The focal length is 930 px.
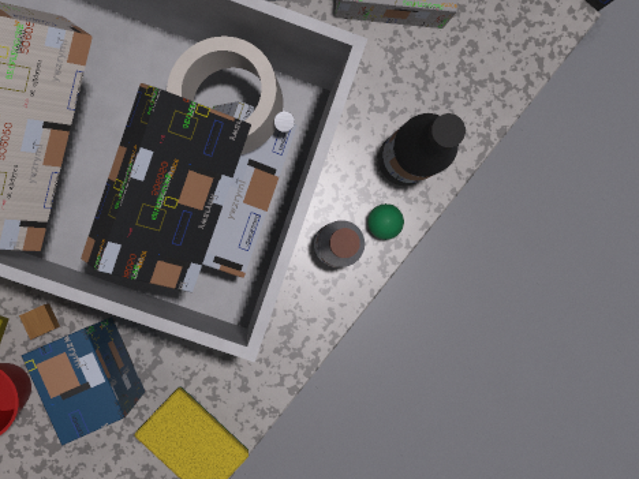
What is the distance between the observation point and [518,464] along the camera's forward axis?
1.69 meters

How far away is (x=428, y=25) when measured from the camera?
3.400ft

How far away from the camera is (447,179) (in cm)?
104.3

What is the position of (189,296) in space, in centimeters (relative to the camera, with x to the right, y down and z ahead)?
(-14.3, 6.3, 101.5)

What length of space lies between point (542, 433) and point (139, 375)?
94.0 cm

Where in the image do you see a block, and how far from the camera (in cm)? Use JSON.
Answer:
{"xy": [40, 321], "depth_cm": 97.8}

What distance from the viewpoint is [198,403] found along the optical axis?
1.01m

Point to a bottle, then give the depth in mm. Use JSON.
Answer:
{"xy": [421, 148], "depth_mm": 864}

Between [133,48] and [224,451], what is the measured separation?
17.61 inches

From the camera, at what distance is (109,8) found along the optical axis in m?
1.01

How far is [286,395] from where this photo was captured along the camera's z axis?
1.02m

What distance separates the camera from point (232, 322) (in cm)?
101.8

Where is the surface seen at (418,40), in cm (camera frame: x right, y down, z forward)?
(11.1, -22.4, 104.4)

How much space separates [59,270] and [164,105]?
9.40 inches

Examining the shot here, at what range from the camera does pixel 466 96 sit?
1.05 metres
